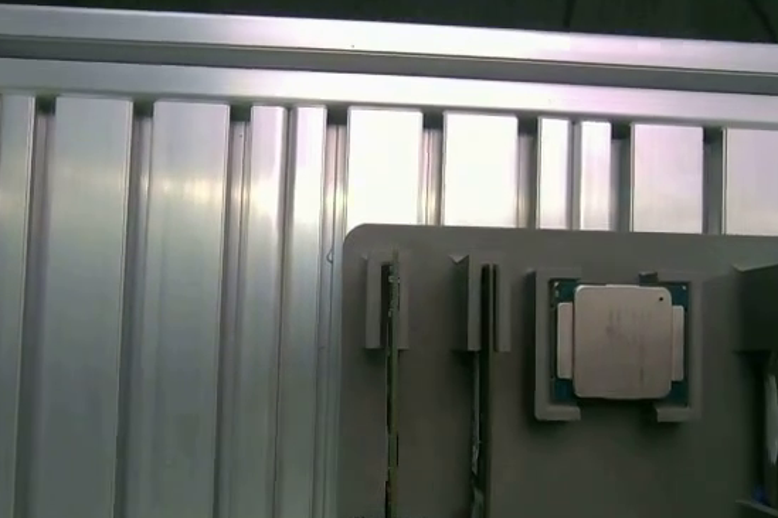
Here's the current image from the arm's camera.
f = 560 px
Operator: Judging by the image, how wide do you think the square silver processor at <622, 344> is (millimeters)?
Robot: To grasp the square silver processor at <622, 344>, the gripper must open about 41 mm.
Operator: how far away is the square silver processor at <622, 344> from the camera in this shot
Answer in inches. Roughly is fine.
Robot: From the lens, the square silver processor at <622, 344> is about 8 in away.
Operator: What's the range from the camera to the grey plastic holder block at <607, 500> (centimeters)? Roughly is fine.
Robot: The grey plastic holder block at <607, 500> has a depth from the camera of 22 cm.
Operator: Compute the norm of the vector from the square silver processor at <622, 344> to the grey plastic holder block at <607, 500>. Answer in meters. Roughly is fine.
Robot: The vector from the square silver processor at <622, 344> to the grey plastic holder block at <607, 500> has a length of 0.06 m.
